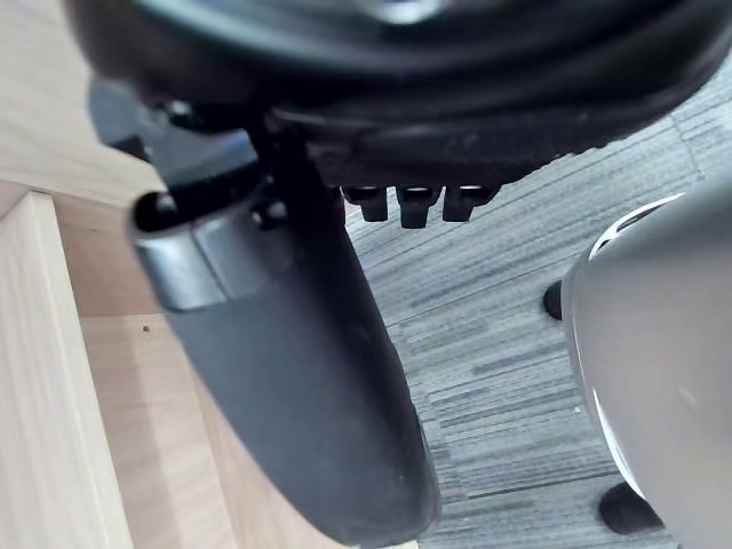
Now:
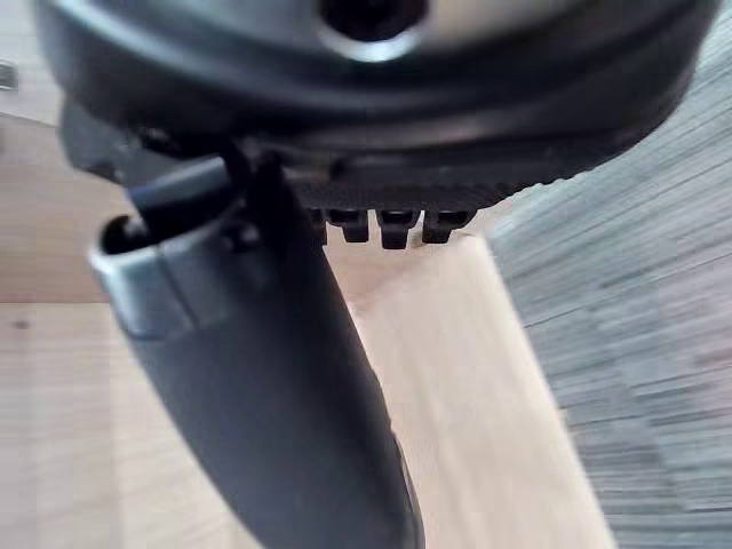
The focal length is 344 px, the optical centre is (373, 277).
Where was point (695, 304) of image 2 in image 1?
[476, 324]
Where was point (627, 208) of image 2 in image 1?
[432, 238]
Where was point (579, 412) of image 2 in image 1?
hidden
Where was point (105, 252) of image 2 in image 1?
on the gripper
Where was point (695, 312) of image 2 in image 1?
[475, 330]
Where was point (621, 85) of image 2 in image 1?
on the gripper
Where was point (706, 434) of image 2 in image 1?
[480, 431]
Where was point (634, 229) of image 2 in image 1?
[436, 256]
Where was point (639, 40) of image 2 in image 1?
on the gripper
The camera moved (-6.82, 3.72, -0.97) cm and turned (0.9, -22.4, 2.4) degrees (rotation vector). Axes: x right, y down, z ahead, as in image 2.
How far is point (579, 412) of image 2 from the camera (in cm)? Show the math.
Same point in image 1: hidden, so can't triangulate
Estimated depth ≈ 60.2 cm
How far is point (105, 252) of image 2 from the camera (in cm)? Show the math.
Same point in image 1: it moves with the camera, so can't triangulate
Estimated depth ≈ 4.9 cm
